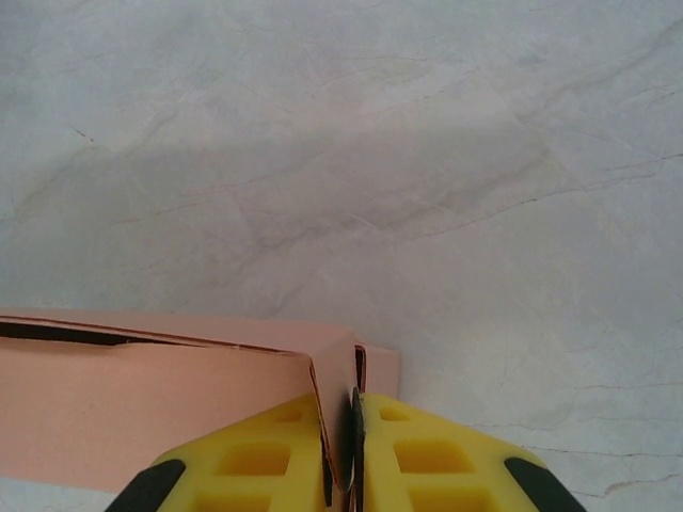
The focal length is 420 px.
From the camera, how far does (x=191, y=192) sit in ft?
0.80

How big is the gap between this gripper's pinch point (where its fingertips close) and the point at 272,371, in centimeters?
1.9

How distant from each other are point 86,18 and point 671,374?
40.6 centimetres

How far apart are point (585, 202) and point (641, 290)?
1.82 inches

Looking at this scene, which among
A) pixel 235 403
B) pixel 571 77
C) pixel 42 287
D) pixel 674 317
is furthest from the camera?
pixel 42 287

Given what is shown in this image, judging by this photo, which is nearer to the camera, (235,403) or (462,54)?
(235,403)

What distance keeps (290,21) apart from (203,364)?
232 millimetres

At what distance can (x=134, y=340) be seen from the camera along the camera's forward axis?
0.352ft

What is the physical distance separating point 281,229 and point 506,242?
11.4 centimetres

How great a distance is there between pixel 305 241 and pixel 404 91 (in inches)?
3.92

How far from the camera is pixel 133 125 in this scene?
0.870 ft

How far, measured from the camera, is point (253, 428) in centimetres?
7.3

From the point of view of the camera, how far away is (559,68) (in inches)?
8.44

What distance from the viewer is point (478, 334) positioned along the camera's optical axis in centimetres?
19.3

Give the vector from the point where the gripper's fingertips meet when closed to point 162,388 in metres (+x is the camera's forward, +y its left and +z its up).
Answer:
(0.012, 0.045, 0.002)

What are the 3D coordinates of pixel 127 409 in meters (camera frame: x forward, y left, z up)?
(0.108, 0.054, -0.039)

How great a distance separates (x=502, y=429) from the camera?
18.2cm

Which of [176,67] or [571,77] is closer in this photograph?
[571,77]

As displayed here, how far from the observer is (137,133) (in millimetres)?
263

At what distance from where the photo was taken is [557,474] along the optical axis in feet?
0.57

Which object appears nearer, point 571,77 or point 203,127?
point 571,77

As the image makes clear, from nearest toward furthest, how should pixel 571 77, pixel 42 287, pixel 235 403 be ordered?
pixel 235 403 < pixel 571 77 < pixel 42 287

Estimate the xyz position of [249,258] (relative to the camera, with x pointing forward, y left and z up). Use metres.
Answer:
(0.226, 0.047, -0.001)

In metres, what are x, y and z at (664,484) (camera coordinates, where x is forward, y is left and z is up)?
(0.165, -0.130, -0.090)

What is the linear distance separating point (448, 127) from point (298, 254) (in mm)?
103

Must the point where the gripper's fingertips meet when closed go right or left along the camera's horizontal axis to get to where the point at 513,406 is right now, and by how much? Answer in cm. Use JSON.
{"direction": "right", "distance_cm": 7.6}

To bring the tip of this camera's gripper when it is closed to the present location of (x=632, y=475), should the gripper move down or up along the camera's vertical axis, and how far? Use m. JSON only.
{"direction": "down", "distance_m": 0.053}
